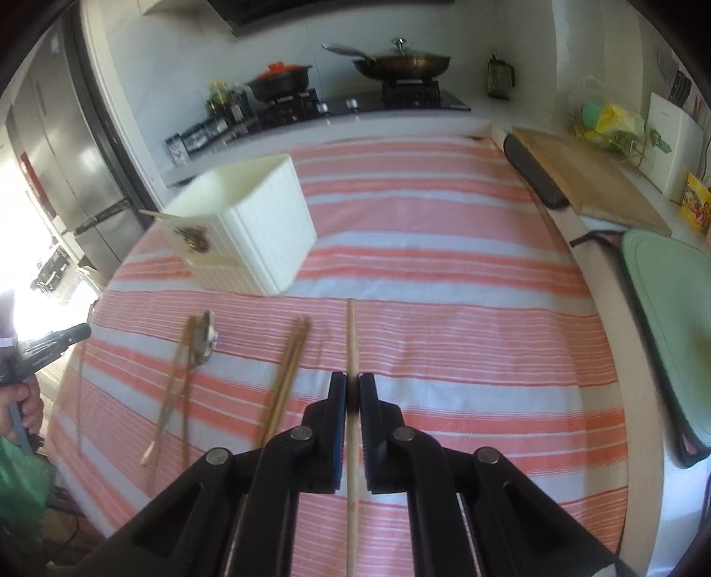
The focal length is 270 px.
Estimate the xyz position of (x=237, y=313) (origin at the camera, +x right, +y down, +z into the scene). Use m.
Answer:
(-0.135, 0.008, 0.307)

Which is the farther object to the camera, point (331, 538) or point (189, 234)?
point (189, 234)

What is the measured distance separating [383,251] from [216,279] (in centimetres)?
21.3

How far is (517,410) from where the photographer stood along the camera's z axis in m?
0.185

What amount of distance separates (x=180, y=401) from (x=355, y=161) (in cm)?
51.7

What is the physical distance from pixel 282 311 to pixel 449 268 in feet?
0.624

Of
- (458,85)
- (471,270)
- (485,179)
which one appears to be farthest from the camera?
(458,85)

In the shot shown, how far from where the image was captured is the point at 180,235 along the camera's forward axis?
25.8cm

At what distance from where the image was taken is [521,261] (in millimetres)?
277

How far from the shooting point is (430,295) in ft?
0.890

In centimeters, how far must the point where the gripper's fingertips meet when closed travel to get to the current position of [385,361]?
11.3

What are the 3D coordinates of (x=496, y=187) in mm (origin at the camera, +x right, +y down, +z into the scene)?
(243, -198, 378)

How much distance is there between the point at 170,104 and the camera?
2.100ft

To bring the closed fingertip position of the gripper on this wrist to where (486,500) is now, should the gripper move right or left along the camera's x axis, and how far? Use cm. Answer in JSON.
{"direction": "right", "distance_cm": 3.0}

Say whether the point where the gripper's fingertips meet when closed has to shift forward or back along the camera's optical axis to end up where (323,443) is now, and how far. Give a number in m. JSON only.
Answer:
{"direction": "back", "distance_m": 0.059}

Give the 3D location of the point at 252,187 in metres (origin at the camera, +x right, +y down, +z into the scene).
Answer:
(-0.132, -0.159, 0.324)

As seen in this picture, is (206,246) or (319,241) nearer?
(206,246)

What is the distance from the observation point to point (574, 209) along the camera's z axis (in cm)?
23.5

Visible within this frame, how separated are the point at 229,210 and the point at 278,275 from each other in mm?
99

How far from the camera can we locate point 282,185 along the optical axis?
0.266 meters

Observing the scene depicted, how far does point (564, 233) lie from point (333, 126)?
0.564 m

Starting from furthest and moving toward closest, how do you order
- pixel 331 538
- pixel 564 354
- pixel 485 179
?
pixel 485 179 → pixel 564 354 → pixel 331 538

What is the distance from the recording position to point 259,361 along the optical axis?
0.261 m

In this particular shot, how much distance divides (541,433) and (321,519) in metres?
0.189

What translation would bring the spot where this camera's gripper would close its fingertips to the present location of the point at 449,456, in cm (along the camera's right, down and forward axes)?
(2.6, 0.5, -6.5)

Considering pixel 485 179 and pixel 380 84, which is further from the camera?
pixel 380 84

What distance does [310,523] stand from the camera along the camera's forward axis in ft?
0.528
